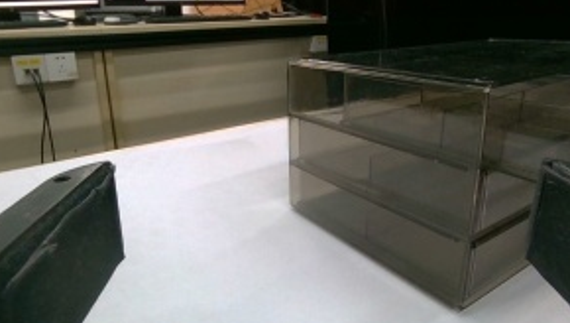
Q1. Tell me whether the point at (360,101) is closer to the camera than the point at (156,83). (Y/N)
A1. Y

Q2. what depth is the point at (401,312) at
I need it in millimeters.
A2. approximately 208 millimetres

Q3. What depth does the camera see the point at (175,42) at, in millimeters?
A3. approximately 1138 millimetres

Q4. Which one is more distant from the lens: the point at (160,119) or the point at (443,125)?
A4. the point at (160,119)

Q5. What's the distance to the point at (435,231) from the camera position, in millimeters?
A5. approximately 207 millimetres

Q6. need distance the point at (443,125) to the point at (175,42)
I need it in millimeters.
A6. approximately 1058 millimetres

Q7. How far off is the point at (360,101) from the point at (435,231), in millimeters?
A7. approximately 78 millimetres

